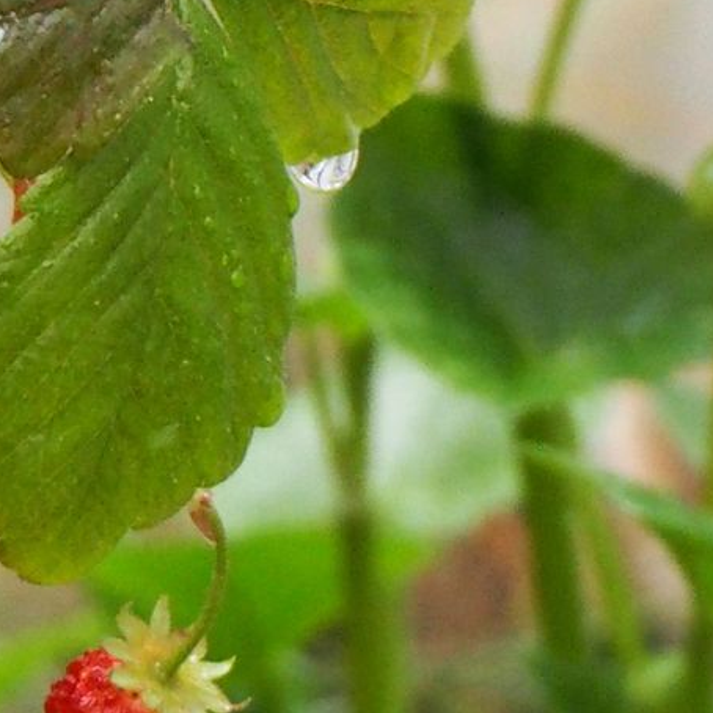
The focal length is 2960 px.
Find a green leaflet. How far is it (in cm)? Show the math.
Pixel: (129, 322)
Edges: (27, 577), (231, 62)
Apparent size = √((231 − 27)² + (577 − 62)²) = 554 px
Physical size ≈ 4.0 cm
Distance from the camera = focal length × physical size ÷ apparent size = 2960 × 4.0 ÷ 554 = 21.4 cm
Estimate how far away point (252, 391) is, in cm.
21.5
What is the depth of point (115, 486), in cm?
21.3
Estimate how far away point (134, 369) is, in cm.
21.4
